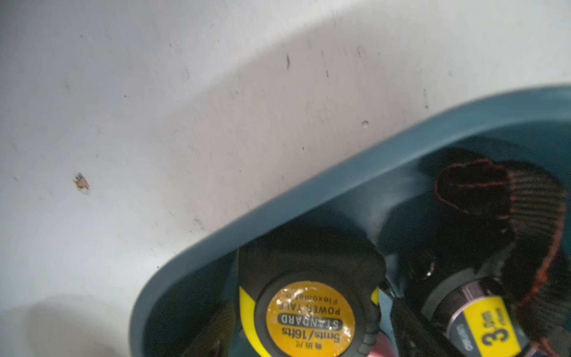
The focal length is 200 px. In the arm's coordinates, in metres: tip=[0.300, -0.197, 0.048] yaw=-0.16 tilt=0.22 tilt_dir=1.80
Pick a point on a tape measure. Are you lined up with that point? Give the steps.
Tape measure: pixel (310, 315)
Where the gripper would land: (298, 300)
Gap right in the picture ≈ 0.005 m
Gap up in the picture ≈ 0.005 m, ignoring height (the point only appears below the landing spot because of the viewpoint)
Picture right, in the arm's axes = (cos(yaw), sin(yaw)) = (cos(-0.16), sin(-0.16)) = (0.987, -0.159)
Picture up, in the arm's axes = (-sin(yaw), cos(yaw)) = (0.159, 0.987)
Move = gap right * picture right + gap up * picture up = 0.005 * (0.987, -0.159) + 0.005 * (0.159, 0.987) = (0.006, 0.004) m
Goal = tip + move = (0.300, -0.197) + (0.006, 0.004) = (0.306, -0.193) m
Length of the move = sqrt(0.006^2 + 0.004^2) = 0.007 m
Lined up (within 0.02 m)? 0.007 < 0.02, so yes
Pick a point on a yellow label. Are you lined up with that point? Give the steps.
Yellow label: pixel (491, 327)
Where the gripper would land: (298, 300)
Gap right in the picture ≈ 0.083 m
Gap up in the picture ≈ -0.003 m
Picture right, in the arm's axes = (cos(yaw), sin(yaw)) = (cos(-0.16), sin(-0.16)) = (0.987, -0.159)
Picture up, in the arm's axes = (-sin(yaw), cos(yaw)) = (0.159, 0.987)
Move = gap right * picture right + gap up * picture up = 0.083 * (0.987, -0.159) + (-0.003) * (0.159, 0.987) = (0.081, -0.016) m
Goal = tip + move = (0.300, -0.197) + (0.081, -0.016) = (0.381, -0.213) m
Length of the move = sqrt(0.081^2 + (-0.016)^2) = 0.083 m
Lined up (within 0.02 m)? 0.083 >= 0.02, so no
